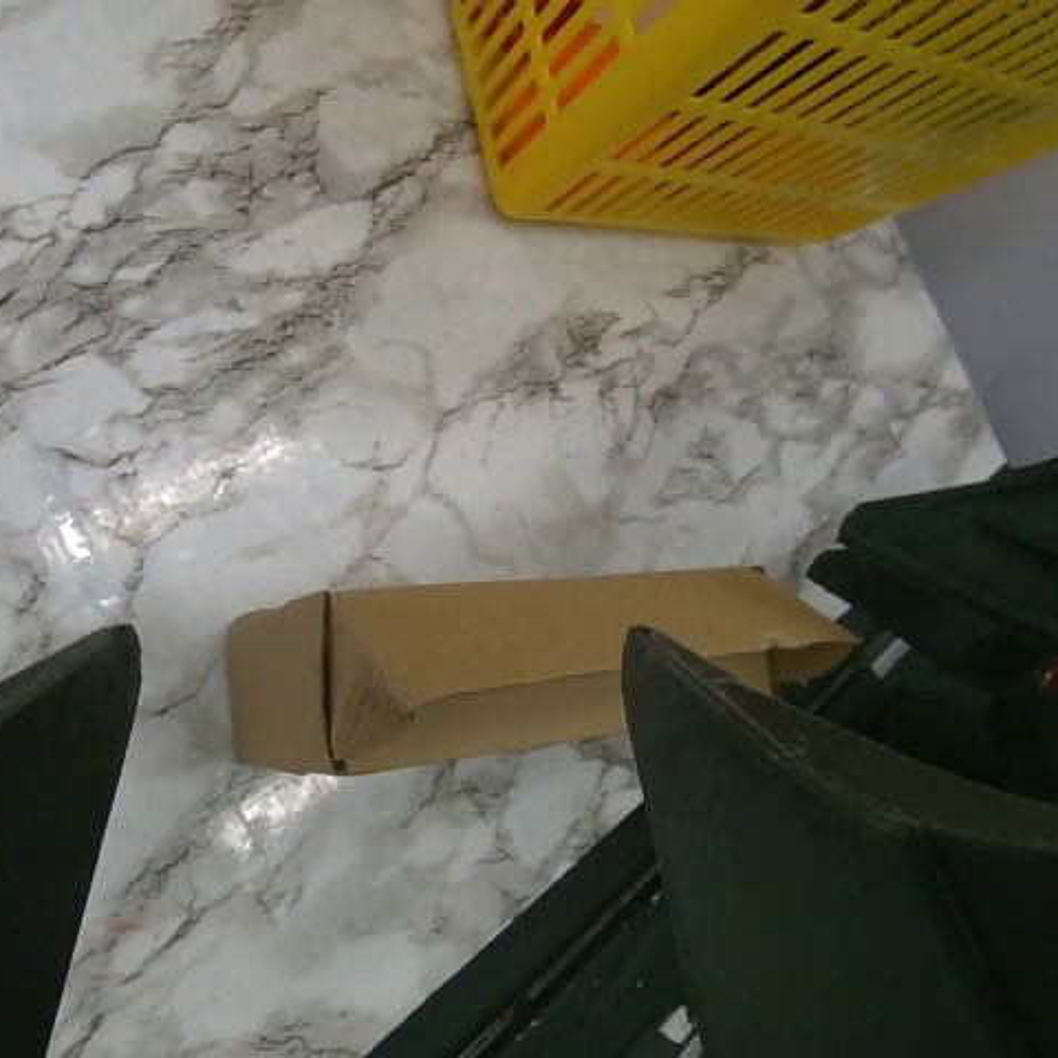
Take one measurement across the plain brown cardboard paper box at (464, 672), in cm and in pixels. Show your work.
Physical size: about 21.3 cm
Endpoints: (232, 692), (851, 640)
Size in pixels = sqrt((851 - 232)^2 + (692 - 640)^2) = 621 px
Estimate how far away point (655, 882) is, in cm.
39.2
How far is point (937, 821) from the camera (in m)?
0.069
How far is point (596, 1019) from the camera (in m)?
0.364
